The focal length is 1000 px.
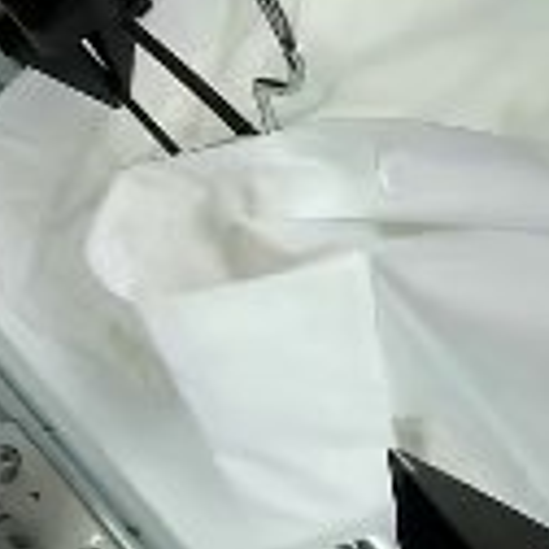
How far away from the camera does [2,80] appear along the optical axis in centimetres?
53.9

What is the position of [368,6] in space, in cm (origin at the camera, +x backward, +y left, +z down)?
(-47.1, -4.2, -12.1)

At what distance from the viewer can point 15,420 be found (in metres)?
0.538

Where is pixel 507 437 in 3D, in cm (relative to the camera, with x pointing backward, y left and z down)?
(-44.7, -10.2, 7.2)

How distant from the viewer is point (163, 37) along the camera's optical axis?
0.498 meters

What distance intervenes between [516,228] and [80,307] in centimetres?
22.6

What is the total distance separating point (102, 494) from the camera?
52.5 cm

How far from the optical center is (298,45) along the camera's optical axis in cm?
48.1

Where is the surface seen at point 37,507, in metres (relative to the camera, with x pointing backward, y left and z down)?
(-0.528, 0.129, 0.127)

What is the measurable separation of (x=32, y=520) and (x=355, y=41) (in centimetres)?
29.8

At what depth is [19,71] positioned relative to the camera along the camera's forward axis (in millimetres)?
535

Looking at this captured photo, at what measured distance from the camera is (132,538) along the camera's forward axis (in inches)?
20.43

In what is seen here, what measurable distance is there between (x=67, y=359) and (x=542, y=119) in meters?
0.263

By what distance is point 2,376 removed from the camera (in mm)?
543

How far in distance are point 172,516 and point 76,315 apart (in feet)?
0.386

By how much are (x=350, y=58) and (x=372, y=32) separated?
0.015 metres

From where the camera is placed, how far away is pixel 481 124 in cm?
46.2

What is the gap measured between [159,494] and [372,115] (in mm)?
219
